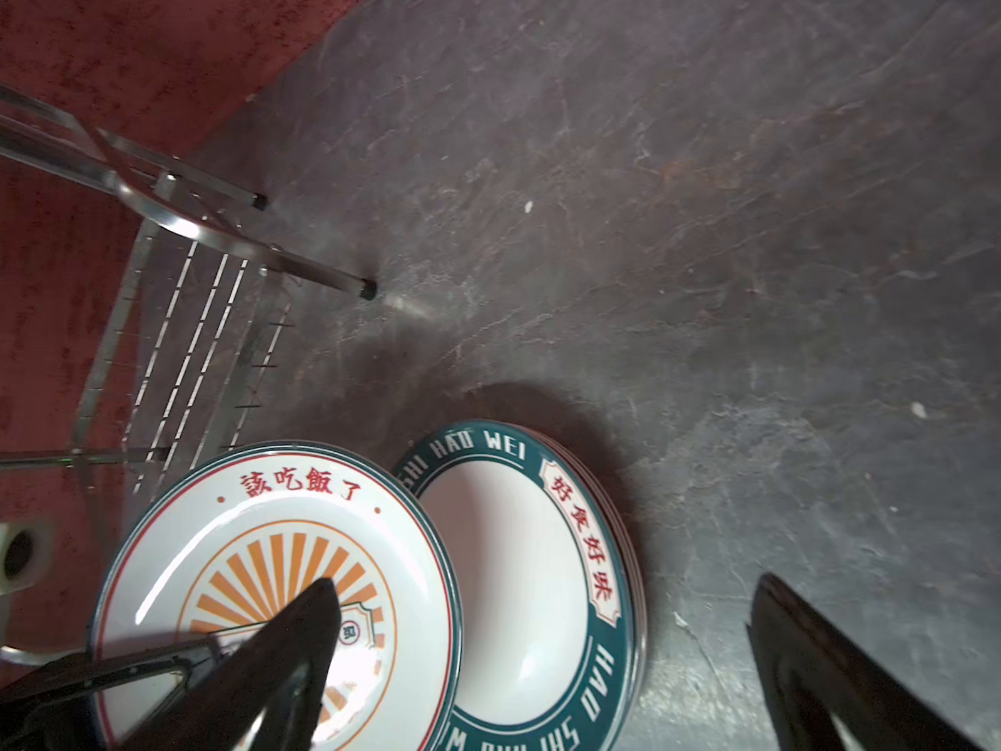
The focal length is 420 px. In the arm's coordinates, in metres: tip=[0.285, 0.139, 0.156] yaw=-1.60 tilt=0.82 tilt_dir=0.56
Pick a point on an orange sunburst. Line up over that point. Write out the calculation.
Orange sunburst: pixel (271, 540)
Spot straight below the gripper: (680, 517)
Offset right in the image: about -0.192 m
Offset up in the image: about -0.012 m
Image right, in the arm's axes = (cos(yaw), sin(yaw)) = (cos(-1.60), sin(-1.60)) = (-0.029, -1.000)
Image up, in the arm's axes = (-sin(yaw), cos(yaw)) = (1.000, -0.029)
Move = offset right * image right + offset up * image up = -0.192 * (-0.029, -1.000) + (-0.012) * (1.000, -0.029) = (-0.006, 0.192) m
Goal = tip + move = (0.285, 0.139) + (-0.006, 0.192) = (0.279, 0.331) m
Distance to move = sqrt((-0.006)^2 + 0.192^2) = 0.192 m
Lined up already (within 0.02 m)? 0.192 >= 0.02, so no
